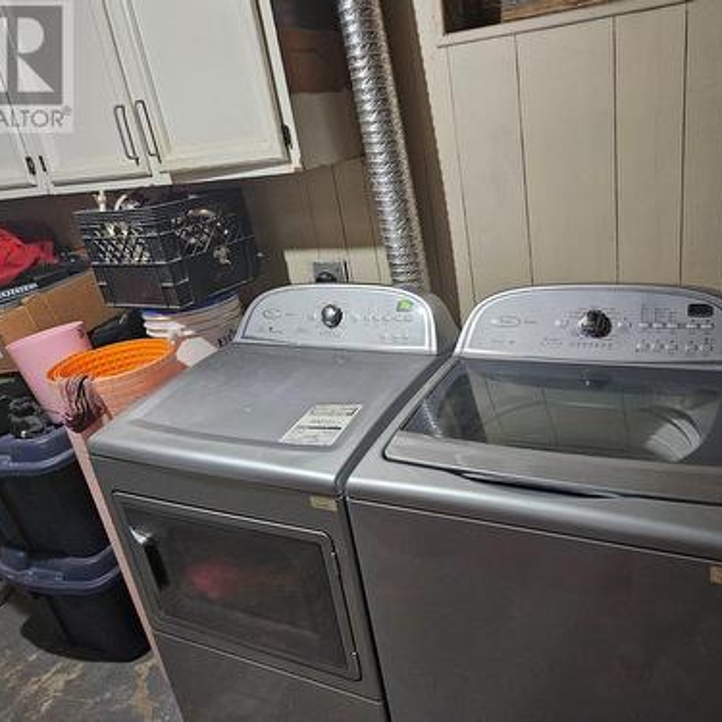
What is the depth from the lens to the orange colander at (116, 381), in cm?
161.9
